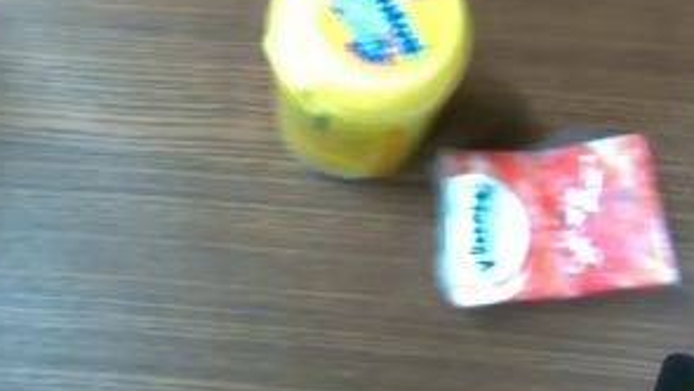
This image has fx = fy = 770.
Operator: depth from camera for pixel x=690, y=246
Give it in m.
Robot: 0.298m
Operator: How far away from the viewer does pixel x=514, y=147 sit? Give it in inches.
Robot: 11.9in
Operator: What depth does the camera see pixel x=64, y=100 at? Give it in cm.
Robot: 29.4cm
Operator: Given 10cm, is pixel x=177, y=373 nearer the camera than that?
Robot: No
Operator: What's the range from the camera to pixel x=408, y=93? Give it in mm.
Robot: 208mm
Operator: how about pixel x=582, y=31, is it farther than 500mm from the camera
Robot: No
